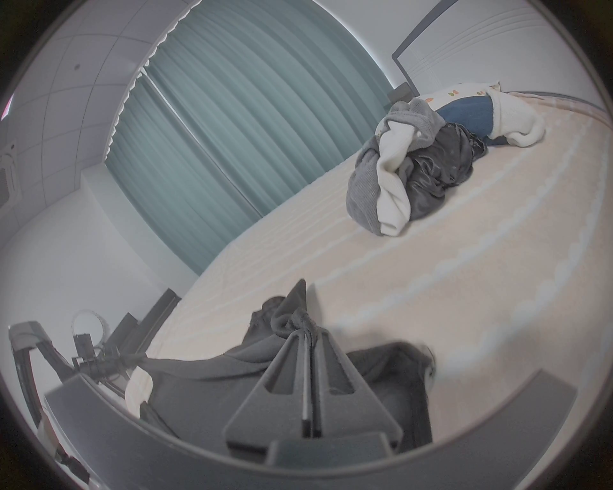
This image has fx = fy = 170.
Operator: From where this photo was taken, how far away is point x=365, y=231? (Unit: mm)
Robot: About 264 mm.
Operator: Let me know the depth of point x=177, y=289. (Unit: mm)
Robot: About 2011 mm.
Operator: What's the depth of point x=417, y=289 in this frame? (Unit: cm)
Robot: About 13.6 cm.
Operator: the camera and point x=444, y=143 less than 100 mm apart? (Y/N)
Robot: N.
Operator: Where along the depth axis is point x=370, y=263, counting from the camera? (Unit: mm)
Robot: About 202 mm.
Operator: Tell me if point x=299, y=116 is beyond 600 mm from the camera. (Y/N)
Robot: Y.
